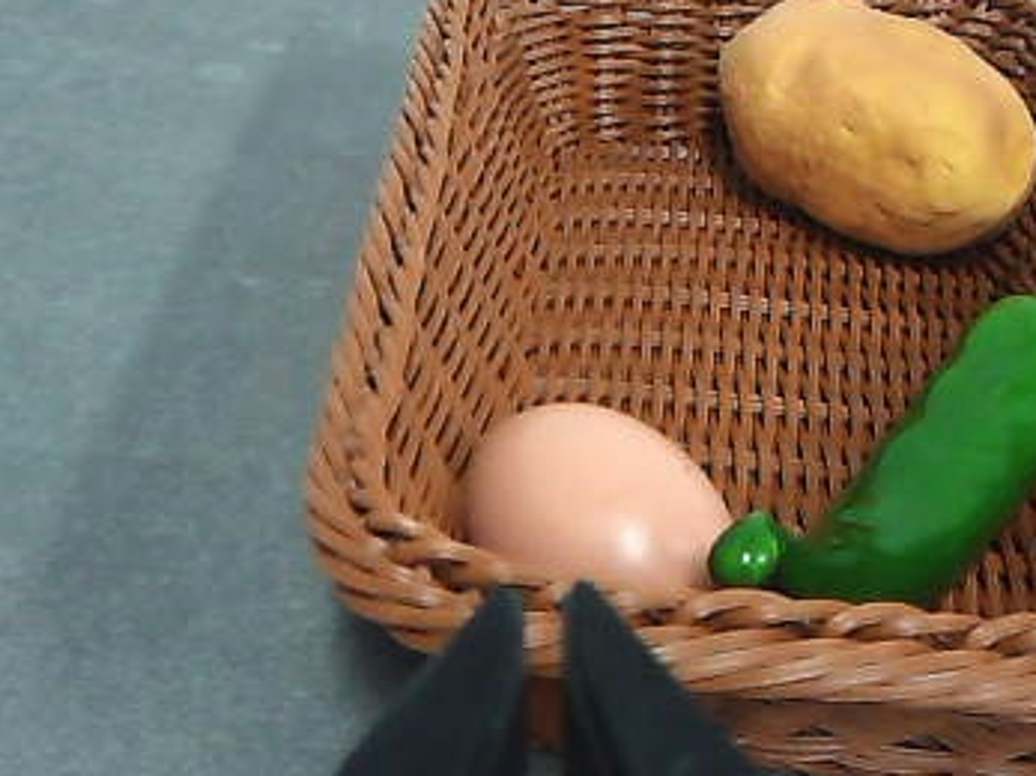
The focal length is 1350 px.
What's the spatial distance between the potato at (x=879, y=123) and the green pepper at (x=950, y=455) in centimetres? A rough figure will do.
11 centimetres
To pick up the potato, how wide is it across in centimetres? A rough figure will do.
6 centimetres
What's the physical length of the potato in centimetres? A rough figure will do.
10 centimetres
Which object, the wicker basket or the egg, has more distance to the camera?
the wicker basket
Is the green pepper farther from the camera than the potato, or is it the other way around?
the potato
